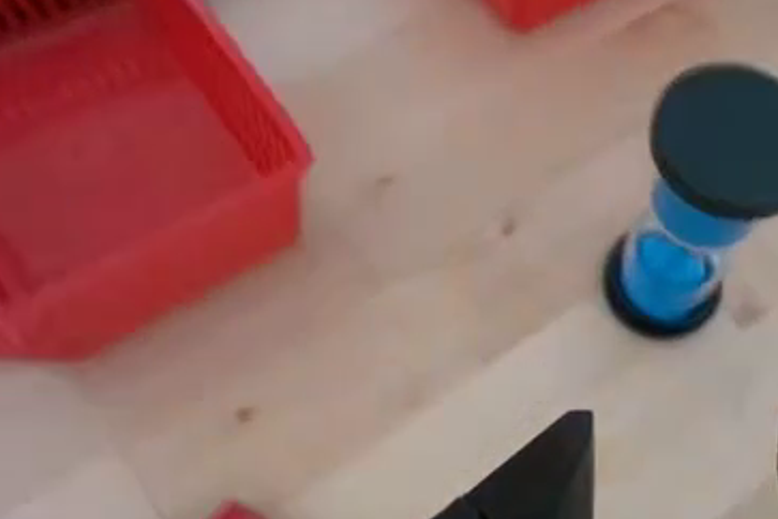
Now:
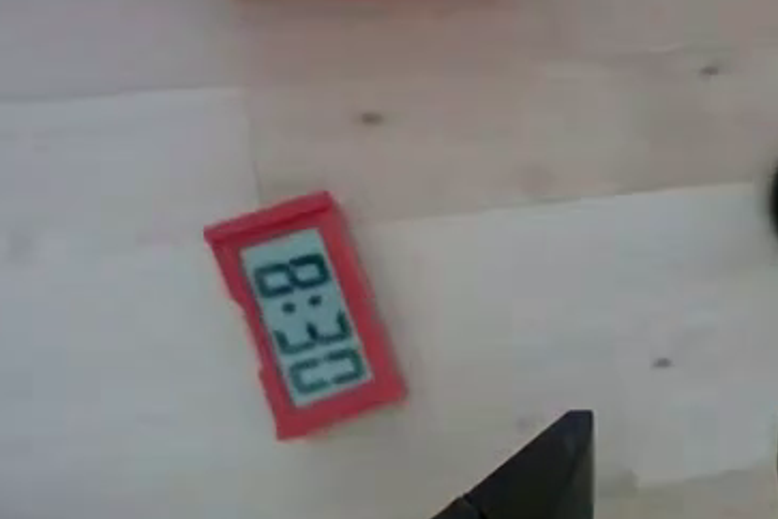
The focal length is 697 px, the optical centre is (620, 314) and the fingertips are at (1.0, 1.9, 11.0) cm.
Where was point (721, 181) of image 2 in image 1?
[562, 310]
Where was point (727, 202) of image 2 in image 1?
[576, 324]
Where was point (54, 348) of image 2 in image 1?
out of view
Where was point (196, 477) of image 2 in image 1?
out of view
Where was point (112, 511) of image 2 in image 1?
out of view
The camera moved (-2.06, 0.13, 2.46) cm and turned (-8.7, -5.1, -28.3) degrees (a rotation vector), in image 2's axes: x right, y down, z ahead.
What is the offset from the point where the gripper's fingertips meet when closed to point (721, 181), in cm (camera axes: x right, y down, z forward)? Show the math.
Same point in image 1: (562, 310)
Lens distortion: small
Corrected for the turn = (562, 310) rotated by (8.7, 5.1, 28.3) degrees = (656, 195)
Parallax in x = 656 - 721 = -65 px
Pixels from centre = 656 - 620 = 36 px
Depth = (focal length × move right - pixels from centre × move ahead) / parallax = (697 × (-2.06) - 36 × 2.46) / (-65) = (-1435.82 - 88.56) / (-65) = -1524.38 / (-65) = 23.5 cm
Right of the camera = (x - centre x) × depth / focal length = (721 - 620) × 23.5 / 697 = 3.4 cm
Down from the camera = (y - centre y) × depth / focal length = (181 - 314) × 23.5 / 697 = -4.5 cm
From the fingertips = (right, down, depth) - fingertips = (3.4, -4.5, 23.5) - (1.0, 1.9, 11.0) = (2.4, -6.4, 12.5) cm
If I closed now, would that point be between the fingertips? no
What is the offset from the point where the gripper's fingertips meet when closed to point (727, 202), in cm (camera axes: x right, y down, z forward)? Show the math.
Same point in image 1: (576, 324)
Lens distortion: small
Corrected for the turn = (576, 324) rotated by (8.7, 5.1, 28.3) degrees = (662, 215)
Parallax in x = 662 - 727 = -65 px
Pixels from centre = 662 - 620 = 42 px
Depth = (focal length × move right - pixels from centre × move ahead) / parallax = (697 × (-2.06) - 42 × 2.46) / (-65) = (-1435.82 - 103.32) / (-65) = -1539.14 / (-65) = 23.7 cm
Right of the camera = (x - centre x) × depth / focal length = (727 - 620) × 23.7 / 697 = 3.6 cm
Down from the camera = (y - centre y) × depth / focal length = (202 - 314) × 23.7 / 697 = -3.8 cm
From the fingertips = (right, down, depth) - fingertips = (3.6, -3.8, 23.7) - (1.0, 1.9, 11.0) = (2.6, -5.7, 12.7) cm
If I closed now, would that point be between the fingertips? no
